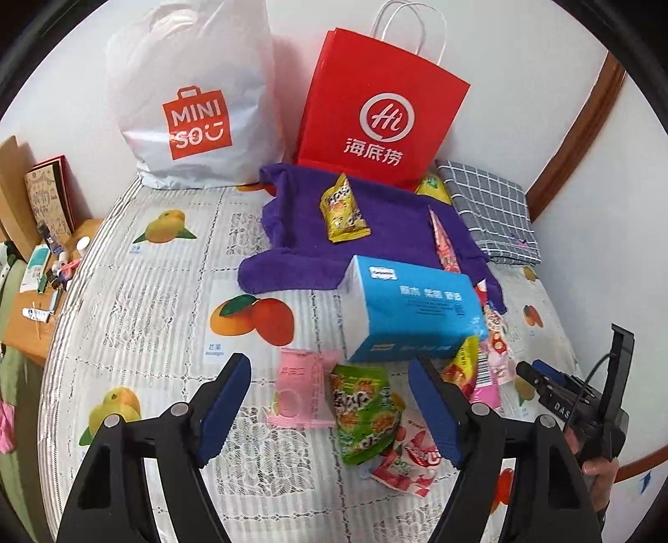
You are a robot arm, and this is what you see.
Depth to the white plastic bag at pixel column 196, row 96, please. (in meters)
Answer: 0.214 m
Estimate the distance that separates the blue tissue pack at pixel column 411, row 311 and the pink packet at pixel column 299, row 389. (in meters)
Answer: 0.117 m
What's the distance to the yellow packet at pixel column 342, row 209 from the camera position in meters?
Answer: 0.318 m
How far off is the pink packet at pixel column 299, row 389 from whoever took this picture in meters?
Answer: 0.191 m
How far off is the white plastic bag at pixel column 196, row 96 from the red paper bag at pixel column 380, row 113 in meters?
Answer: 0.254 m
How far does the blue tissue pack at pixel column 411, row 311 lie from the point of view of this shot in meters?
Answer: 0.220 m
